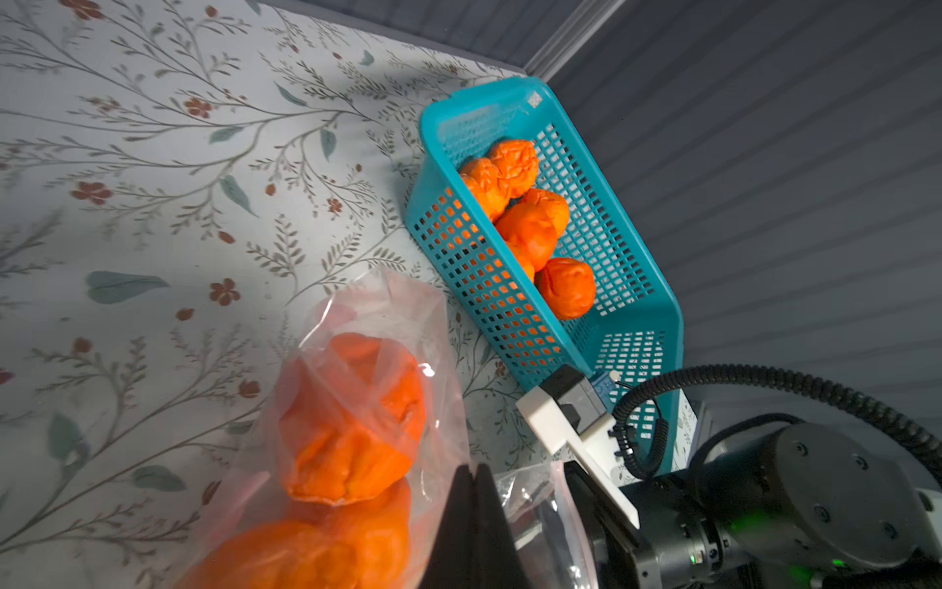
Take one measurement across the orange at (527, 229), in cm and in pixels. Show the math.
Physical size ≈ 6.4 cm
Edges: (508, 210), (552, 253)
Size in the image = sqrt((552 - 508)^2 + (253 - 210)^2) = 62 px
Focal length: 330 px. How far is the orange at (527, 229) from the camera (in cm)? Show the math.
Distance from the camera = focal length * physical size / size in the image = 330 * 6.4 / 62 = 34.1 cm
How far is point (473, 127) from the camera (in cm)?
31.7
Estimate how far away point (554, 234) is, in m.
0.365
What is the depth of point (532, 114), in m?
0.409
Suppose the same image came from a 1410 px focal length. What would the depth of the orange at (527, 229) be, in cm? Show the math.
Distance from the camera = focal length * physical size / size in the image = 1410 * 6.4 / 62 = 145.5 cm
